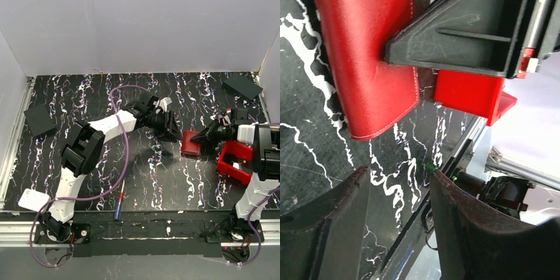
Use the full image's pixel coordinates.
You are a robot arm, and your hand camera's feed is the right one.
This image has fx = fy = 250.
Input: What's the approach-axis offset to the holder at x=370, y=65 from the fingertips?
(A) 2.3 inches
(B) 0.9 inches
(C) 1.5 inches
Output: A
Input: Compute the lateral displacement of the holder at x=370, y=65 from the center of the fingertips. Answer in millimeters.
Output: 18 millimeters to the left
